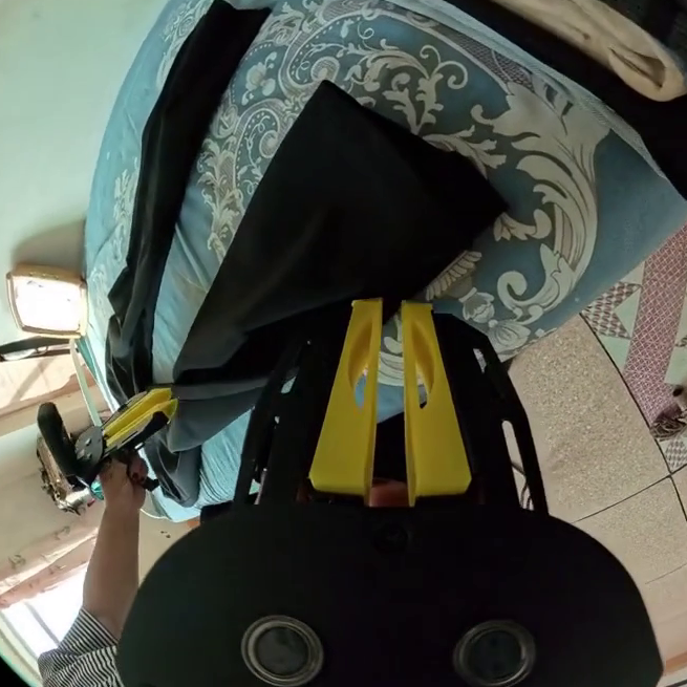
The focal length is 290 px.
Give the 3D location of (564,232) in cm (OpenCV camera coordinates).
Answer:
(13.1, -6.5, 13.4)

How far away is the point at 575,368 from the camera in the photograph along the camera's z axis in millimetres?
639

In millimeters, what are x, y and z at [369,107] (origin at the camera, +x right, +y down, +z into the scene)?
(14, -183, 183)

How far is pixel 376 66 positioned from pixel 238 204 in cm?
19.9

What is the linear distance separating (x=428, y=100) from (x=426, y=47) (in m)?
0.05

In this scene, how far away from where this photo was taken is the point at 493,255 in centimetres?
16.3

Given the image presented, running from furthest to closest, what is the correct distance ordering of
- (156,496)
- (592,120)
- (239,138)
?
(156,496) > (239,138) > (592,120)

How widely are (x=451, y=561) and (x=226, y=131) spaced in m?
0.41

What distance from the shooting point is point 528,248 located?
0.15 meters

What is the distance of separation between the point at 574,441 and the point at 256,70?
3.593 ft

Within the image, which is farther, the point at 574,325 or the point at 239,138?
the point at 574,325

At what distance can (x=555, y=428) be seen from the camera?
71.1cm

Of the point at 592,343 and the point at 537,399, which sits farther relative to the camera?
the point at 537,399

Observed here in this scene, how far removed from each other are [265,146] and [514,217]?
24.8 cm

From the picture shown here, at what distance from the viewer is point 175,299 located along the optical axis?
1.450ft

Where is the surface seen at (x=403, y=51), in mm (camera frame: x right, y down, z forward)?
(36, -224, 153)

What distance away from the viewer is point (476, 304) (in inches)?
7.02

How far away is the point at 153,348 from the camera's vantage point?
0.57 m

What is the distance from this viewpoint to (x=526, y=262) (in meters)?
0.15

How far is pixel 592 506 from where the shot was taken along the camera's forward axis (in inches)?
26.52

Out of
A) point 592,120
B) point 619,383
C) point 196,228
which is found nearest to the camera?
point 592,120

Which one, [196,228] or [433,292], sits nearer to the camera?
[433,292]

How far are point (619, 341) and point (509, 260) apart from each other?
721 mm
